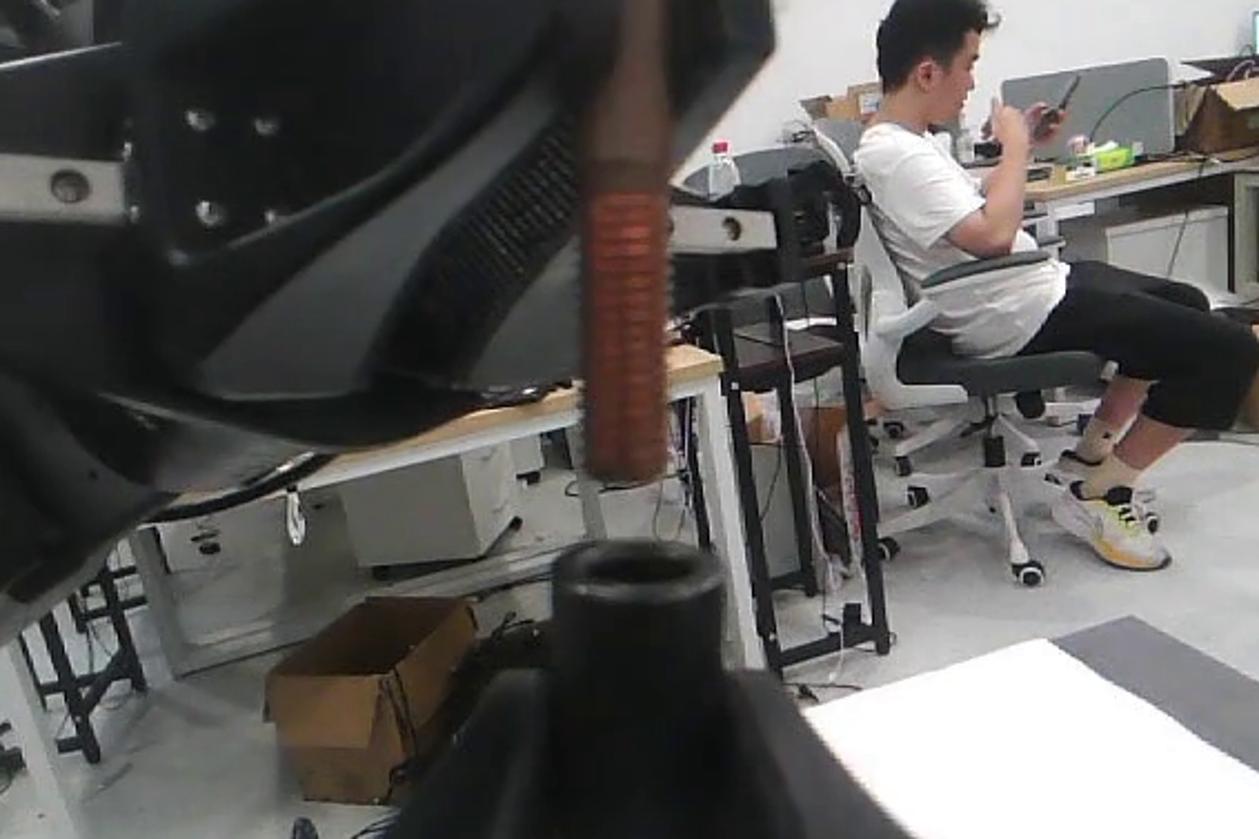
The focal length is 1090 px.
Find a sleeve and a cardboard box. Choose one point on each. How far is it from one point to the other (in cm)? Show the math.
Sleeve: at (926, 196), depth: about 222.5 cm
Cardboard box: at (357, 697), depth: about 186.2 cm
Difference in the image plane: about 141.6 cm
Depth difference = 222.5 - 186.2 = 36.3 cm
Distance = sqrt(difference in the image plane^2 + depth difference^2) = sqrt(141.6^2 + 36.3^2) = 146.2 cm
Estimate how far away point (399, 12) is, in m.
0.118
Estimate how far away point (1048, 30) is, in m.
4.317
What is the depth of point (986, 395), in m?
2.369
